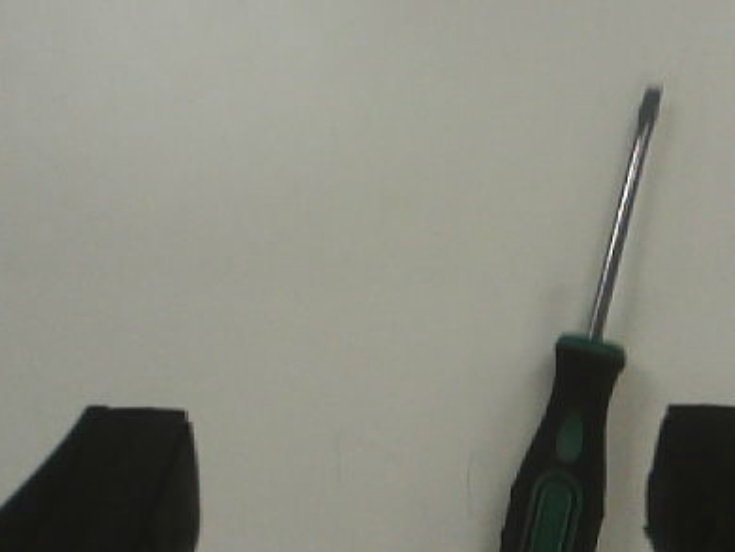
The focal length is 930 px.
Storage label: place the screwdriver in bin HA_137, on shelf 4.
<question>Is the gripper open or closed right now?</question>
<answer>The gripper is open, with a wide gap between its two dark fingers.</answer>
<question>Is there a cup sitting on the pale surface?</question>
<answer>No, there isn't a cup.</answer>
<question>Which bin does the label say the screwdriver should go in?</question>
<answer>Bin HA_137</answer>
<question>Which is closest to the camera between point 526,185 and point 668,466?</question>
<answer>Point 668,466 is closer to the camera.</answer>
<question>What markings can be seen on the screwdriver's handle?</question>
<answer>The black handle has rounded green inset shapes on it.</answer>
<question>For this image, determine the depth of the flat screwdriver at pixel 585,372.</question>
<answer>0.324 m or so.</answer>
